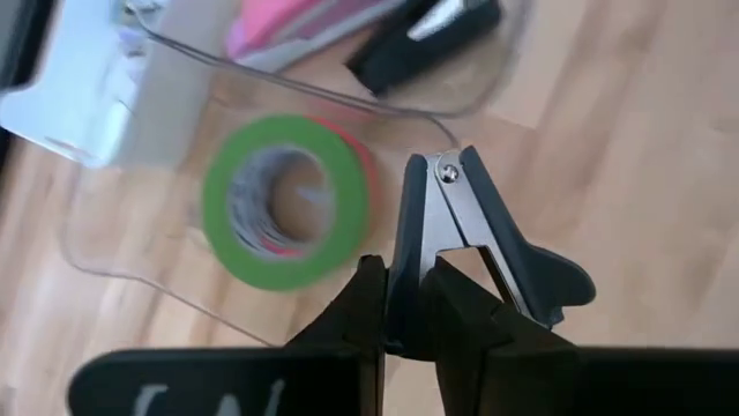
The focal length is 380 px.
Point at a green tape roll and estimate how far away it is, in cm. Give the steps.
Pixel: (293, 132)
Opposite edges: (247, 126), (322, 276)
Span in the image = sqrt((322 - 247)^2 + (276 - 126)^2) = 168 px
True span ≈ 11.8 cm
Distance from the camera = focal length * true span / span in the image = 380 * 11.8 / 168 = 26.7 cm
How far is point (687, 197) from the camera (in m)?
0.265
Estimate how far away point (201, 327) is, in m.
0.355
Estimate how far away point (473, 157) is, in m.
0.108
